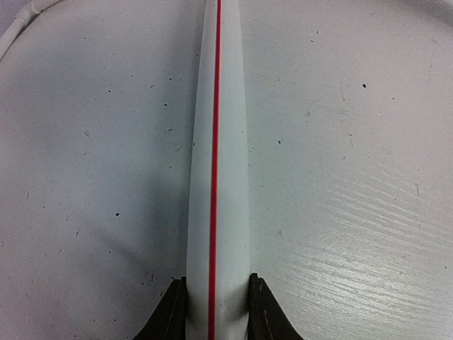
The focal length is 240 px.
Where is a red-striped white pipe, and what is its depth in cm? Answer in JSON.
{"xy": [219, 235], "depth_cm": 9.4}
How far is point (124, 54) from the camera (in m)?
0.170
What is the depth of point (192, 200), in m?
0.107
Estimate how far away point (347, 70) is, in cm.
12.9
